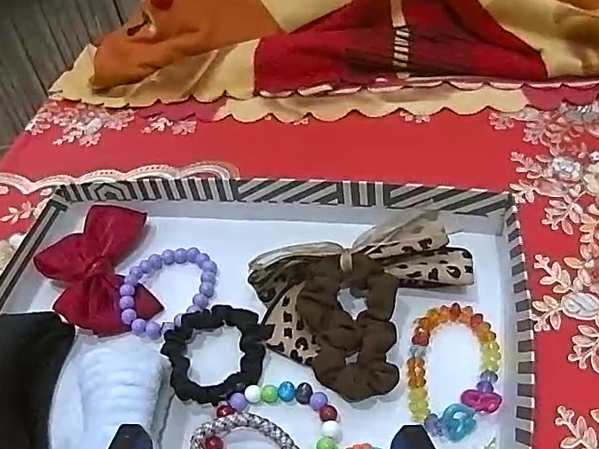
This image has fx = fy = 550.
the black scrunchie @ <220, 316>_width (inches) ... 2.4
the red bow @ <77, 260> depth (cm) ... 36.3
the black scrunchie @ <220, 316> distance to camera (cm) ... 32.2
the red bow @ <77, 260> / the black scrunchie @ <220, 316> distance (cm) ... 11.7
